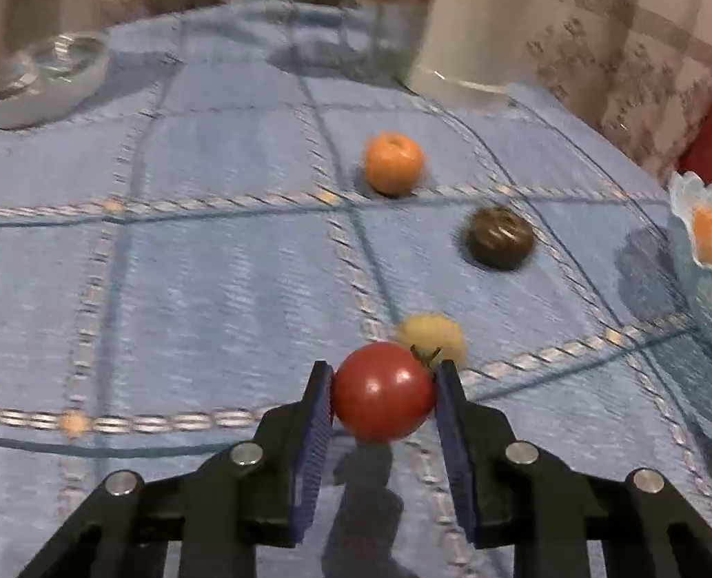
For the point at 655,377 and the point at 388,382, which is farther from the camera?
the point at 655,377

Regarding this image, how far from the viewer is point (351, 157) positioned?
278 mm

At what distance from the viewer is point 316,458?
0.308 feet

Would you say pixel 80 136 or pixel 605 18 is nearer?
pixel 80 136

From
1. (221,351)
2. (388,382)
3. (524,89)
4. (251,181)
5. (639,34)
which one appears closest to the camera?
(388,382)

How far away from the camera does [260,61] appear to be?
0.398 m

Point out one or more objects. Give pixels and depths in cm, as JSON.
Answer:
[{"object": "mandarin", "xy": [393, 163], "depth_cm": 24.2}, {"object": "tomato", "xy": [382, 393], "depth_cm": 11.2}, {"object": "dark fruit", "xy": [499, 239], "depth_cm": 21.6}, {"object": "small fruit", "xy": [431, 337], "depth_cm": 15.9}, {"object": "counter", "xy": [113, 293], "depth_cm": 17.6}]

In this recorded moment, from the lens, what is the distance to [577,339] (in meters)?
0.194

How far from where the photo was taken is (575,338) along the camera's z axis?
195 millimetres

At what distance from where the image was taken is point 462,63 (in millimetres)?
363

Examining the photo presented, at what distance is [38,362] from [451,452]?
0.167 metres

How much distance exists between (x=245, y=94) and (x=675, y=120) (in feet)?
3.148

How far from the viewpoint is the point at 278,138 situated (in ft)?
0.925

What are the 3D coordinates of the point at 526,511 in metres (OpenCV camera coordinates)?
(0.030, 0.042, 0.066)

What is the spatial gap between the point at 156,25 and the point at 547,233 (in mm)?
464

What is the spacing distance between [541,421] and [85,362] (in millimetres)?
192

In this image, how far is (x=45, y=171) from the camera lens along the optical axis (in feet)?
0.740

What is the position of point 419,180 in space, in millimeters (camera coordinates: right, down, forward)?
(39, -68, 258)
